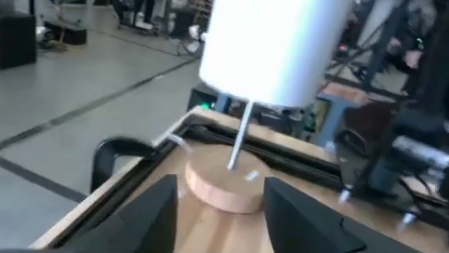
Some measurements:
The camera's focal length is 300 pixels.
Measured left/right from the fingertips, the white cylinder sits 2.9 inches to the right.
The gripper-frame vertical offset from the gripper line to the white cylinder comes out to 2.2 inches up.
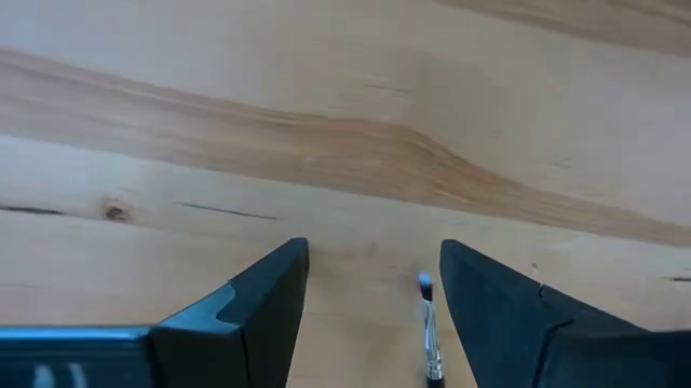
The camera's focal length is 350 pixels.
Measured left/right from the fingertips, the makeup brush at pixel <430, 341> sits 0.7 inches to the right.
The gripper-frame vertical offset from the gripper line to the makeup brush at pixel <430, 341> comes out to 1.3 inches down.
